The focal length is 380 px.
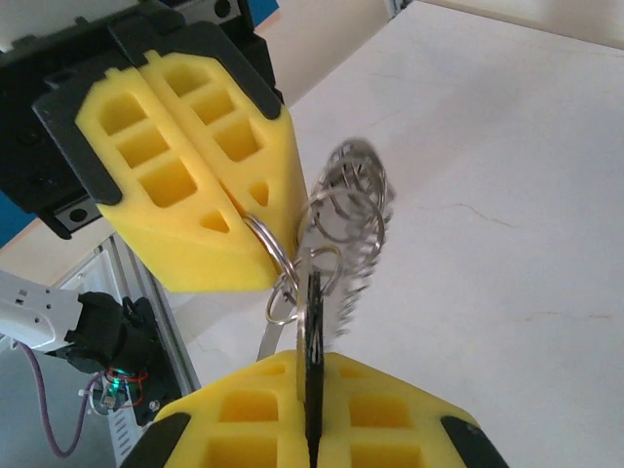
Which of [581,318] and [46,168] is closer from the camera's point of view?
[46,168]

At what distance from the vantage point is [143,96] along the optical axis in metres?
0.10

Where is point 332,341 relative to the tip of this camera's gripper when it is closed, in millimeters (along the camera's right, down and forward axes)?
(25, 89, 342)

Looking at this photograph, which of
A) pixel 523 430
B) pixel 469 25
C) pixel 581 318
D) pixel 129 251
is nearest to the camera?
pixel 523 430

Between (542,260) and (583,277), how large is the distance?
39 mm

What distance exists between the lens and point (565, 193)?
1.407ft

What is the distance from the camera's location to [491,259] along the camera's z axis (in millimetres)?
427

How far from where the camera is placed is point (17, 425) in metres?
0.61

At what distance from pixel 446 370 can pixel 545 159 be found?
0.921 feet

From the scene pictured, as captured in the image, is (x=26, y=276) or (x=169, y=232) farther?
(x=26, y=276)

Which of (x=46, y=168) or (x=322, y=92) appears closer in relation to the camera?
(x=46, y=168)

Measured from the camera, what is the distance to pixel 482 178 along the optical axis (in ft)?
1.59

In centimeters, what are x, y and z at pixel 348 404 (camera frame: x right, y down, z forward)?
(0.7, 3.1, 6.9)

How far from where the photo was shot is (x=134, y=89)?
9.5 cm

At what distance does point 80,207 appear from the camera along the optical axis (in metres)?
0.14

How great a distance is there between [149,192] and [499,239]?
43.0cm

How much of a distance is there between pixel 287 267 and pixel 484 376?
359 millimetres

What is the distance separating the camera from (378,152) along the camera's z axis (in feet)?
1.91

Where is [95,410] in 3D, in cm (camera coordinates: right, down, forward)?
(-31.6, 26.0, 55.7)

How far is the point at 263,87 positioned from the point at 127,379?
544 mm

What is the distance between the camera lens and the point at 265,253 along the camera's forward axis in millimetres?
86

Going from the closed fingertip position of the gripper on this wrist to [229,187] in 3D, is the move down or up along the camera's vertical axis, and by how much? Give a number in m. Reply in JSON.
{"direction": "up", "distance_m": 0.044}

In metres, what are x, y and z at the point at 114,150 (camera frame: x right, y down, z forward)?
(-0.045, -0.019, 0.088)

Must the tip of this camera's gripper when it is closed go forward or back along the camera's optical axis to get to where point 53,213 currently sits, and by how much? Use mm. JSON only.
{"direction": "forward", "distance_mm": 42}

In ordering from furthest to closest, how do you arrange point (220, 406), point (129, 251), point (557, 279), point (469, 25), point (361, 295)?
point (129, 251) → point (469, 25) → point (361, 295) → point (557, 279) → point (220, 406)

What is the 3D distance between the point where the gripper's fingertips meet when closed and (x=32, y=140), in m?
0.10

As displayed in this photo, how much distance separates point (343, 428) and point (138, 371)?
551 mm
